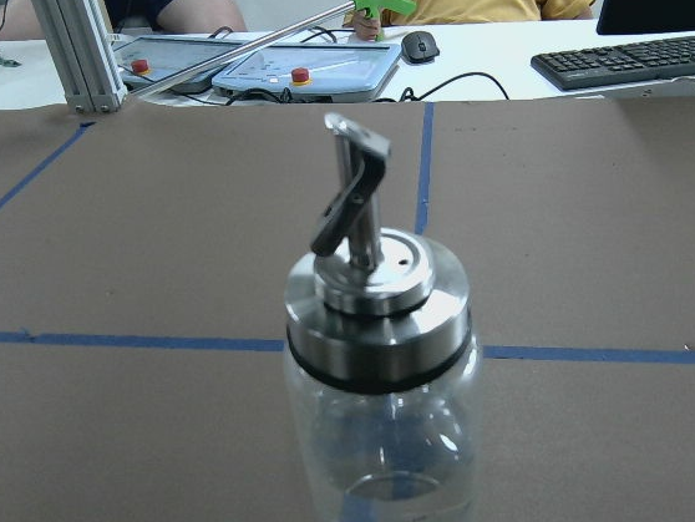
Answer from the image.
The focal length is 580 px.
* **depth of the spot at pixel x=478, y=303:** 39.0 centimeters
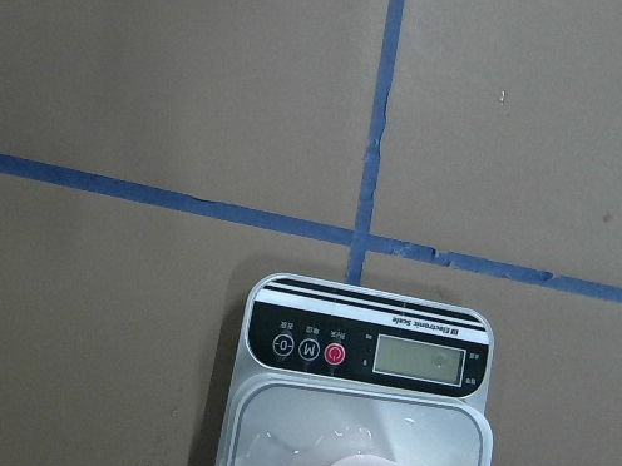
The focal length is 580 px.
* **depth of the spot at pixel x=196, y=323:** 32.4 centimeters
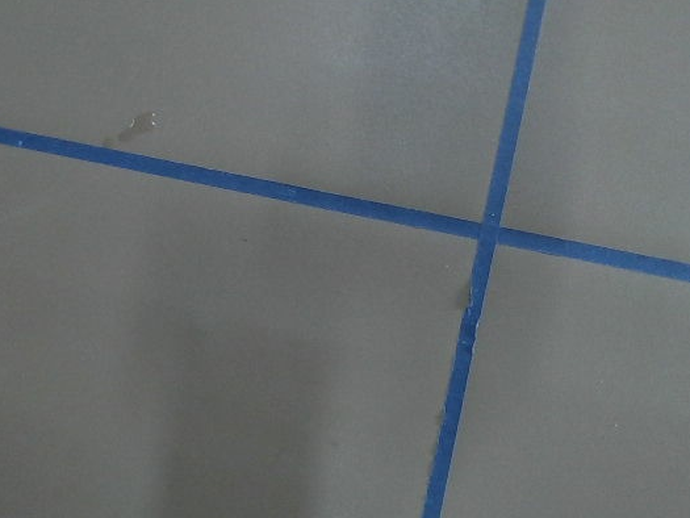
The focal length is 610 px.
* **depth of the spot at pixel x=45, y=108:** 36.9 centimeters
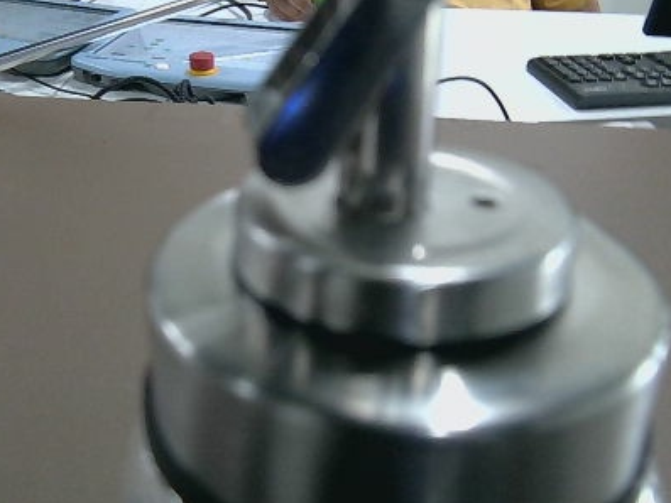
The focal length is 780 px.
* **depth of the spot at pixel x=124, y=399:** 33.6 centimeters
